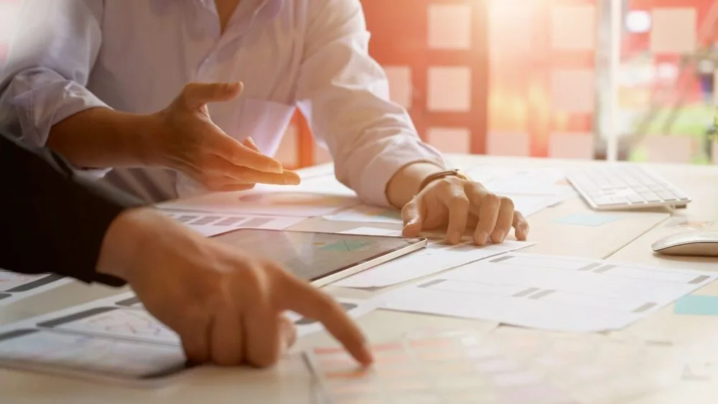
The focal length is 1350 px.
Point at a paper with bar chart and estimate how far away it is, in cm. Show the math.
Location: (230, 222)
Endpoints: (165, 213), (303, 219)
Apparent size = sqrt((303 - 165)**2 + (219 - 213)**2) = 138 px
Actual size ~ 13.1 cm
Distance from the camera = focal length * actual size / apparent size = 1350 * 13.1 / 138 = 128.2 cm
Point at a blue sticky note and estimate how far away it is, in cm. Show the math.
Location: (587, 219)
Endpoints: (553, 220), (622, 218)
Apparent size = sqrt((622 - 553)**2 + (220 - 218)**2) = 69 px
Actual size ~ 6.6 cm
Distance from the camera = focal length * actual size / apparent size = 1350 * 6.6 / 69 = 129.1 cm
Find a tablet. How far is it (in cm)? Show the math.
Location: (322, 252)
Endpoints: (212, 237), (425, 245)
Apparent size = sqrt((425 - 212)**2 + (245 - 237)**2) = 213 px
Actual size ~ 18.0 cm
Distance from the camera = focal length * actual size / apparent size = 1350 * 18.0 / 213 = 114.1 cm
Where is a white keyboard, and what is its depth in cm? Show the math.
Location: (625, 188)
Endpoints: (569, 181), (689, 198)
Apparent size = sqrt((689 - 569)**2 + (198 - 181)**2) = 121 px
Actual size ~ 13.1 cm
Distance from the camera = focal length * actual size / apparent size = 1350 * 13.1 / 121 = 146.2 cm
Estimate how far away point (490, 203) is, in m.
1.21
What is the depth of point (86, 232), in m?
0.91
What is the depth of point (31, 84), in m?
1.39
